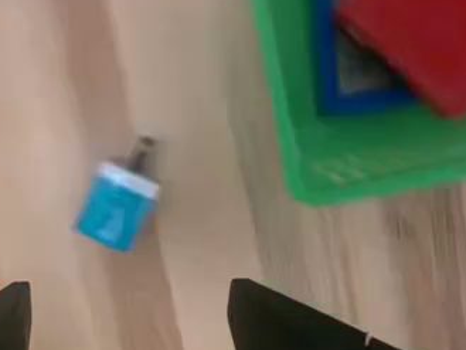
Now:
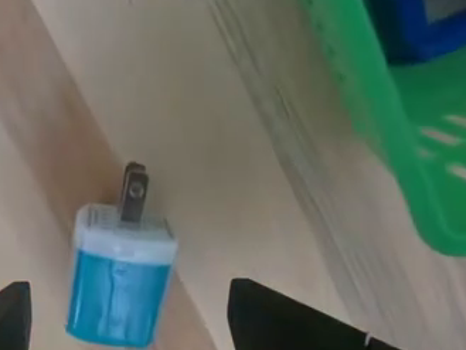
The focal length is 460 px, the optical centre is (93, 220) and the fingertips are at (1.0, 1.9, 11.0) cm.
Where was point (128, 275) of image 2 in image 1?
[123, 199]
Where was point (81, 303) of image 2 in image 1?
[89, 210]
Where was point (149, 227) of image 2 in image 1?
[146, 177]
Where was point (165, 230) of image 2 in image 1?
[154, 182]
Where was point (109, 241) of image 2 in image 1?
[118, 171]
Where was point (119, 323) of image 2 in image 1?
[111, 230]
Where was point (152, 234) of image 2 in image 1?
[146, 178]
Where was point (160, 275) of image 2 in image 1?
[143, 204]
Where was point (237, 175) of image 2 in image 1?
[211, 162]
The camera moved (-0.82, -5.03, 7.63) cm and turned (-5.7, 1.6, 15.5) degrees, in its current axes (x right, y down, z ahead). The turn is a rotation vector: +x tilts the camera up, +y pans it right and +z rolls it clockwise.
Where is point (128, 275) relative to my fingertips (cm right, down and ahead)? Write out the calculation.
Same point in image 1: (123, 199)
Lens distortion: small
With the camera's turn undone = (123, 199) rotated by (5.7, -1.6, -15.5) degrees = (98, 148)
Disparity in y = 148 − 275 = -127 px
Pixels from centre = 148 − 220 = -72 px
Depth = (focal length × move down − pixels from centre × move ahead) / disparity = (460 × (-5.03) − (-72) × 7.63) / (-127) = (-2313.8 − (-549.36)) / (-127) = -1764.44 / (-127) = 13.9 cm
Right of the camera = (x − centre x) × depth / focal length = (128 − 93) × 13.9 / 460 = 1.1 cm
Down from the camera = (y − centre y) × depth / focal length = (275 − 220) × 13.9 / 460 = 1.7 cm
Offset = (right, down, depth) − fingertips = (1.1, 1.7, 13.9) − (1.0, 1.9, 11.0) = (0.1, -0.2, 2.9) cm
Between the fingers? no
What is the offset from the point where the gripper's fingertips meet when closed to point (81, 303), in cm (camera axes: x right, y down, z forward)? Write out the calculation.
Same point in image 1: (89, 210)
Lens distortion: small
With the camera's turn undone = (89, 210) rotated by (5.7, -1.6, -15.5) degrees = (67, 168)
Disparity in y = 168 − 303 = -135 px
Pixels from centre = 168 − 220 = -52 px
Depth = (focal length × move down − pixels from centre × move ahead) / disparity = (460 × (-5.03) − (-52) × 7.63) / (-135) = (-2313.8 − (-396.76)) / (-135) = -1917.04 / (-135) = 14.2 cm
Right of the camera = (x − centre x) × depth / focal length = (81 − 93) × 14.2 / 460 = -0.4 cm
Down from the camera = (y − centre y) × depth / focal length = (303 − 220) × 14.2 / 460 = 2.6 cm
Offset = (right, down, depth) − fingertips = (-0.4, 2.6, 14.2) − (1.0, 1.9, 11.0) = (-1.4, 0.7, 3.2) cm
Between the fingers? no
